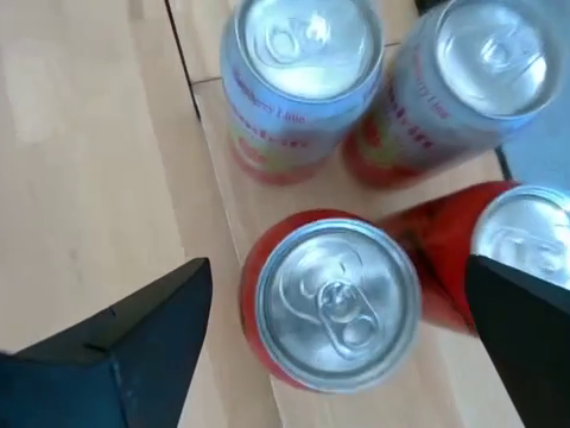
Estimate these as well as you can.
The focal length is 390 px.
- What two moves in the plane perpendicular to the gripper's axis would put the TCP in line with the raspberry can at (x=476, y=69)?
- 0.056 meters right, 0.056 meters up
- Estimate how much forward motion is left before the fingertips come level with the raspberry can at (x=476, y=69).
- 0.059 meters
